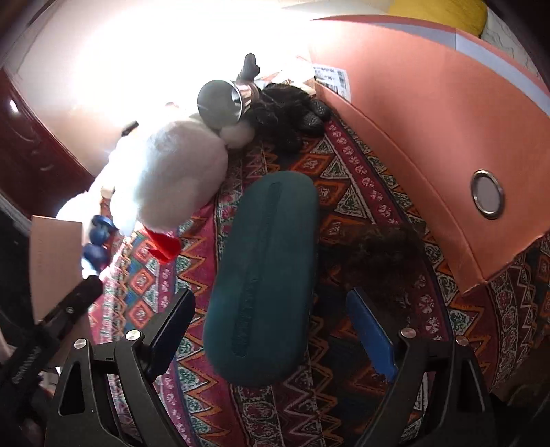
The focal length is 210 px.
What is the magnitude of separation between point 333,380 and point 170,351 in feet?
0.288

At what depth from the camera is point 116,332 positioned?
163 millimetres

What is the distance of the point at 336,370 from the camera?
3.84 inches

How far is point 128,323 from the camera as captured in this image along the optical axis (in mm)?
163

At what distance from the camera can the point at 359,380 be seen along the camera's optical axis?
0.294 ft

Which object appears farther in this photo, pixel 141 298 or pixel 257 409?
pixel 141 298

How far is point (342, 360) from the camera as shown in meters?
0.100

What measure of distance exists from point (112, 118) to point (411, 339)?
1033 millimetres

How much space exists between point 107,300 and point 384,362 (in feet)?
0.917

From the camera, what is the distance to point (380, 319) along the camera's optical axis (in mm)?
77

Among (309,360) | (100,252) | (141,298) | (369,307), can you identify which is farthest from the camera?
(100,252)

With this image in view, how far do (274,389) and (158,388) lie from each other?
9.9cm

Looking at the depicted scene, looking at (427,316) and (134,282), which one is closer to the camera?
(427,316)

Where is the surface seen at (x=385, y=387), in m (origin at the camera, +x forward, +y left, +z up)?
(0.081, -0.064, -0.086)

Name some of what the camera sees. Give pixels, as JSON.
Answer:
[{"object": "metal funnel", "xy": [223, 103]}, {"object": "patterned cloth", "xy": [344, 193]}, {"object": "white plush toy", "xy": [172, 175]}, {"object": "salmon cardboard box", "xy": [430, 138]}, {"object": "dark green oval case", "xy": [265, 275]}]

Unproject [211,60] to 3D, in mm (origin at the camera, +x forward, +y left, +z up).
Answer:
(541, 207, 612)

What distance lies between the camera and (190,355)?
12.9 centimetres

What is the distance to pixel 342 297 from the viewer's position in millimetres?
120
